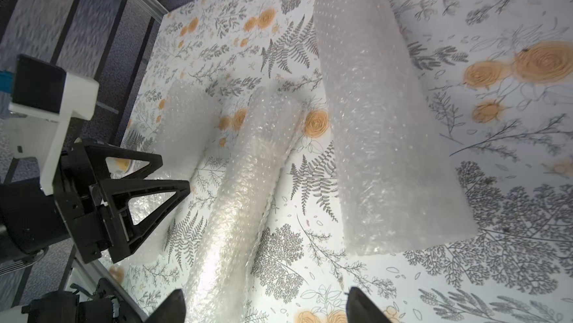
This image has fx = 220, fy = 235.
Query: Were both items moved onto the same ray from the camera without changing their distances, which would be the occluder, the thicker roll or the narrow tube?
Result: the thicker roll
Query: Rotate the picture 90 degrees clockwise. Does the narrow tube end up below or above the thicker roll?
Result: above
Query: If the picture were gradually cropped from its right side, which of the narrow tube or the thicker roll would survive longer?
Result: the narrow tube
